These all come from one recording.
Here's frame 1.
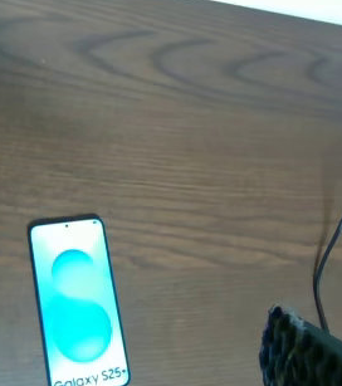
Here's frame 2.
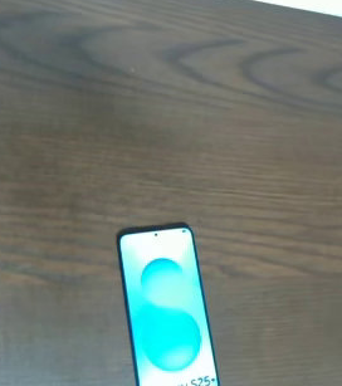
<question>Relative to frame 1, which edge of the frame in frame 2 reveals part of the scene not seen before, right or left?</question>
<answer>Left.</answer>
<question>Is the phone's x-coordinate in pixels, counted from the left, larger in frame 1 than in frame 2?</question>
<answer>No.</answer>
